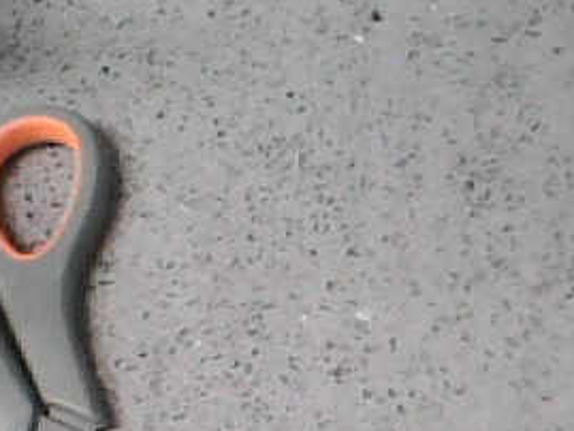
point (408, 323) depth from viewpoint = 24.1 centimetres
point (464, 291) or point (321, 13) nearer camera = Point (464, 291)
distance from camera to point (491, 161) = 26.1 centimetres
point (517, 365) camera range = 23.2 centimetres
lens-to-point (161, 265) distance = 25.9 centimetres
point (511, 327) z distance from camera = 23.7 centimetres
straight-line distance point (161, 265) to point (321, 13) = 8.7 centimetres
